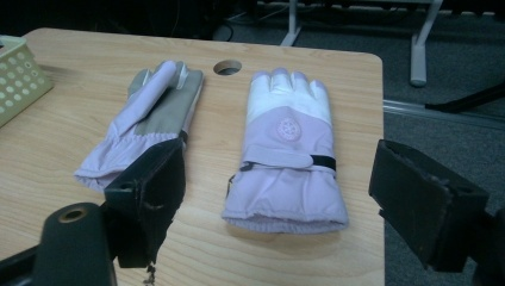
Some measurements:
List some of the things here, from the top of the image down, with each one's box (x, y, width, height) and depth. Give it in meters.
- beige plastic basket: [0, 36, 52, 90]; 0.406 m
- lavender and white glove: [74, 61, 130, 131]; 0.355 m
- lavender and white glove: [222, 68, 126, 166]; 0.247 m

